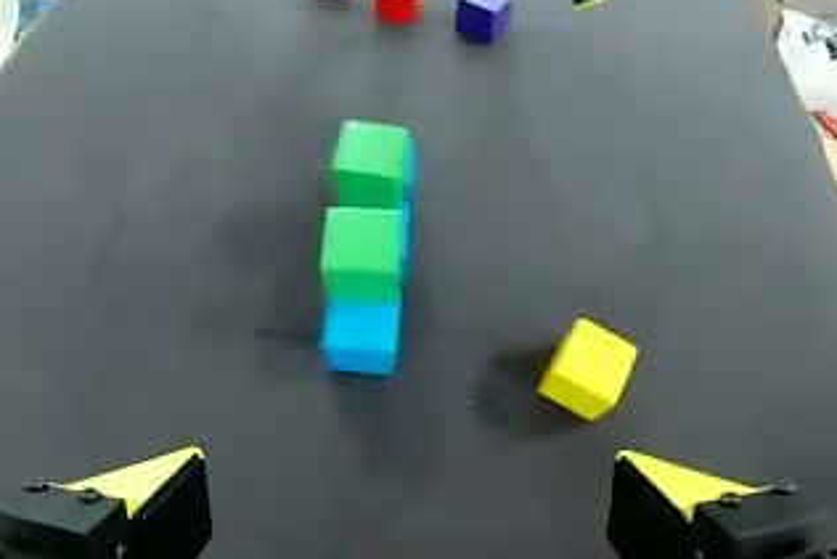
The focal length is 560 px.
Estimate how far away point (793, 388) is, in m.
0.26
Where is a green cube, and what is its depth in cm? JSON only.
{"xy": [361, 268], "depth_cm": 21.7}
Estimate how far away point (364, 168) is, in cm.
24.2
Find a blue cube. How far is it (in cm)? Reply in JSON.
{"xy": [361, 329], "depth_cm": 23.5}
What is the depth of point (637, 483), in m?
0.09
